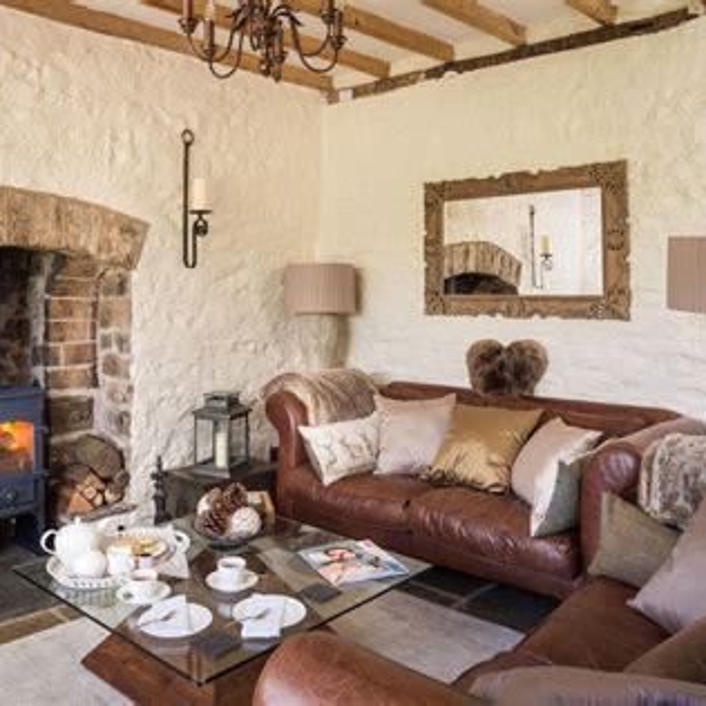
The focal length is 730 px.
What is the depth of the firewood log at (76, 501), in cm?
377.5
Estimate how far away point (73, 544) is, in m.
2.309
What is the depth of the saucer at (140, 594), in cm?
210.5
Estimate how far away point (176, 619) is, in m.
1.962
